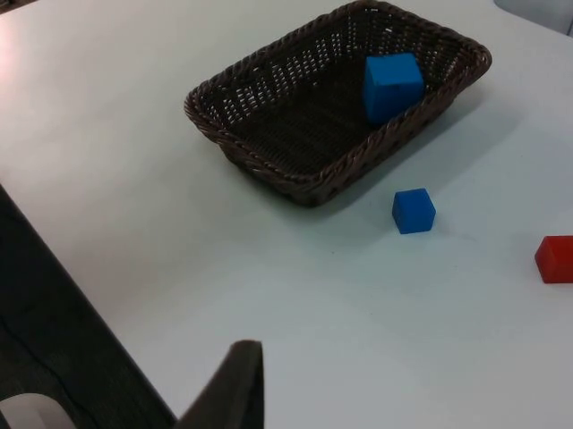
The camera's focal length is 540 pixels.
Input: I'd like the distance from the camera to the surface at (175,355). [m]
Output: From where the picture was taken, the surface at (175,355) is about 0.434m away.
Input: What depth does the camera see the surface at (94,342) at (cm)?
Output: The surface at (94,342) sits 134.2cm from the camera.
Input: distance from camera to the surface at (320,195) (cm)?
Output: The z-distance from the camera to the surface at (320,195) is 49.2cm.
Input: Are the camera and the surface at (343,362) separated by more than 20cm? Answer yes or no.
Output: yes
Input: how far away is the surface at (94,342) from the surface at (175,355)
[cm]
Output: A string stretched from the surface at (175,355) to the surface at (94,342) would measure 99.9cm.
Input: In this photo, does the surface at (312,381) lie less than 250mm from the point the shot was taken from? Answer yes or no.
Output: no
